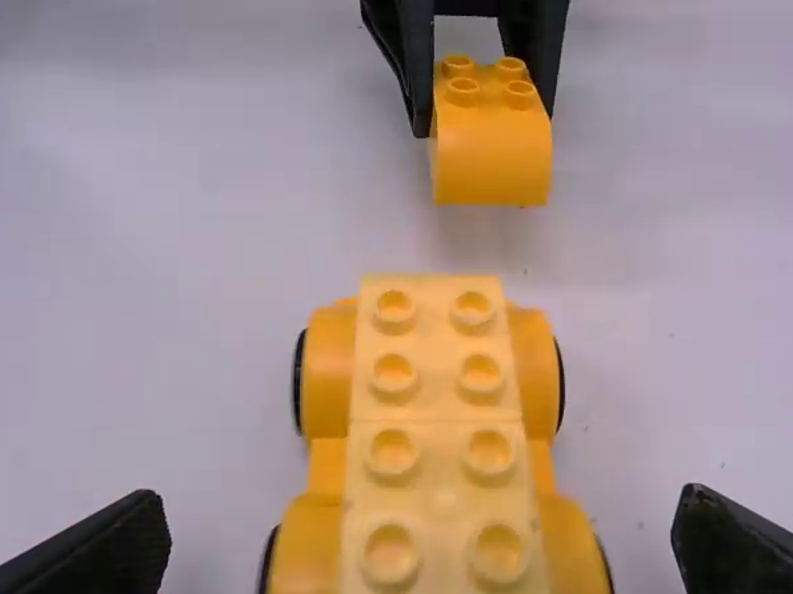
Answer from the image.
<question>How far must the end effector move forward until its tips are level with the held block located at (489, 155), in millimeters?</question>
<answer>78 millimeters</answer>
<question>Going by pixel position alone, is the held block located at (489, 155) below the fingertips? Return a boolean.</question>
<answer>false</answer>
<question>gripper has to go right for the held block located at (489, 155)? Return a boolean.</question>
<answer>true</answer>
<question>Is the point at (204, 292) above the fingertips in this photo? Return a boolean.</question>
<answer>true</answer>
